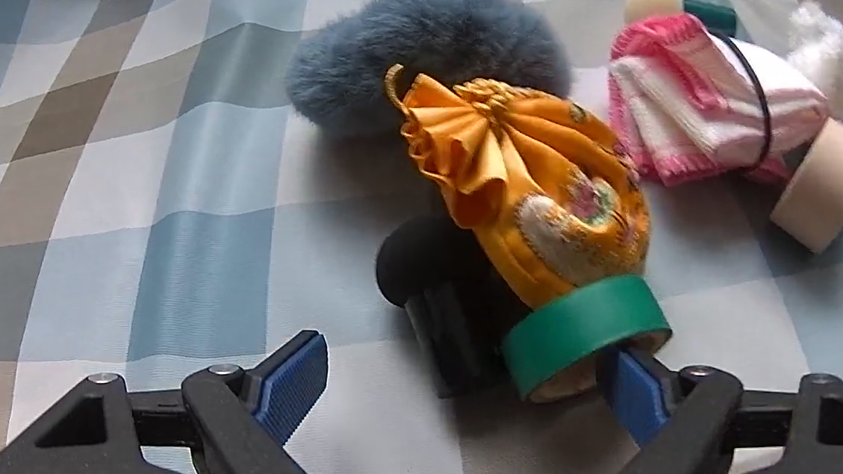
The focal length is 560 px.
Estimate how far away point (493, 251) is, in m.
0.148
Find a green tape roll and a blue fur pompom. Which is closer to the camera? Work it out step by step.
Green tape roll: pixel (607, 312), depth ≈ 13.7 cm
Blue fur pompom: pixel (445, 25), depth ≈ 17.6 cm
Compare the depths: 13.7 < 17.6
Answer: green tape roll
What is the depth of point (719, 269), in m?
0.192
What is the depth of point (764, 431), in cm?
8.5
